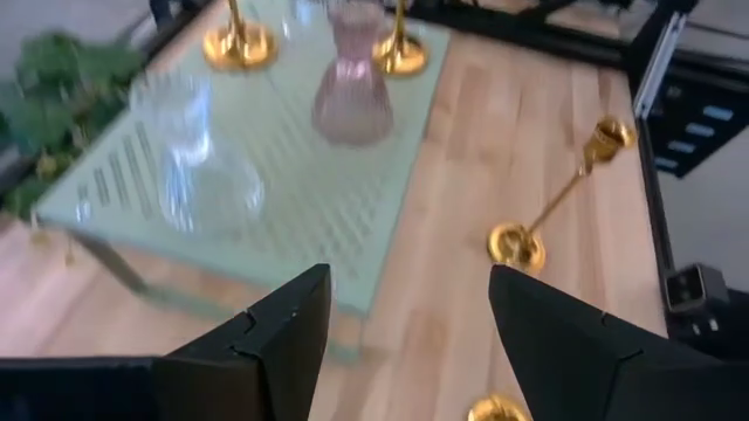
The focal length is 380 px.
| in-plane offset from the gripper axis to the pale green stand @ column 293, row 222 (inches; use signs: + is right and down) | [-2.7, 1.4] |
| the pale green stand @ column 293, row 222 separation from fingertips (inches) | 6.3 |
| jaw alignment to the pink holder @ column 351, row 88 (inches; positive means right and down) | [-1.2, -1.9] |
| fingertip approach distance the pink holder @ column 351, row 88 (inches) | 7.9 |
